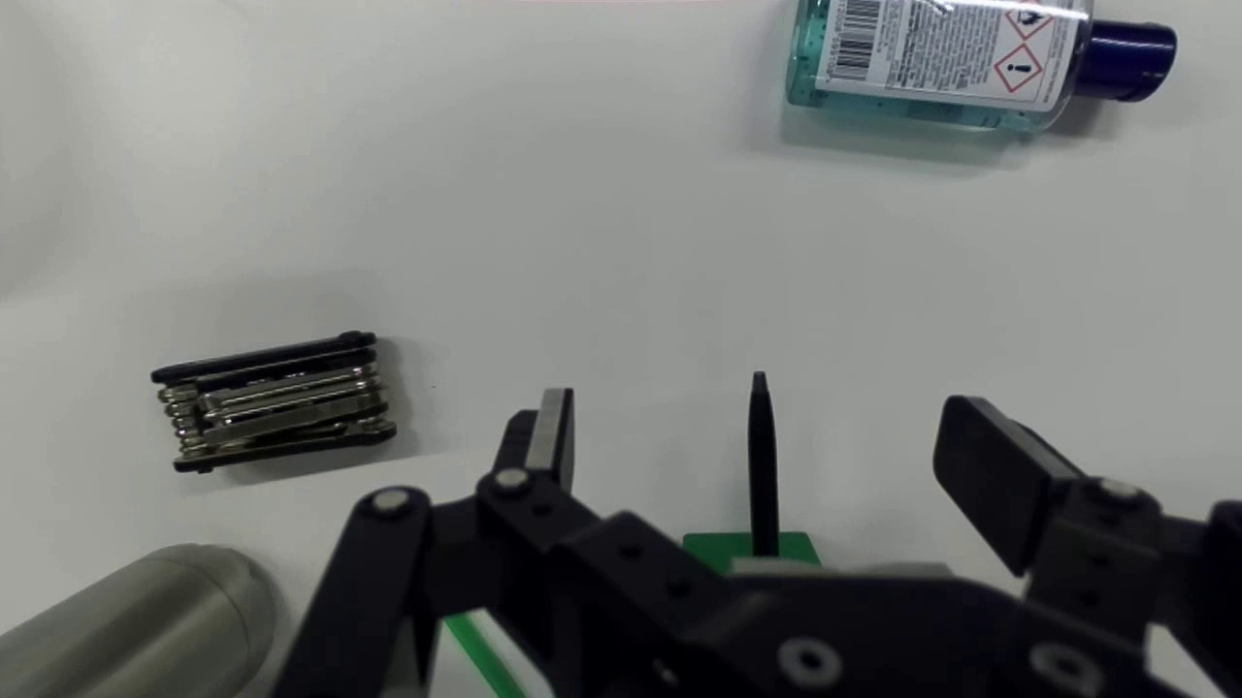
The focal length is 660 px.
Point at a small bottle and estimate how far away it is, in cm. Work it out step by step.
Pixel: (981, 64)
Endpoints: (789, 65), (1170, 65)
Size in pixels = 1170 - 789 = 381 px
Actual size ≈ 11.8 cm
Distance = focal length × actual size / size in pixels = 660 × 11.8 / 381 = 20.4 cm
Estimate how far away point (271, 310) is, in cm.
27.7
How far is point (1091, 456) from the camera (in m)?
0.254
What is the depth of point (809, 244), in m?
0.253
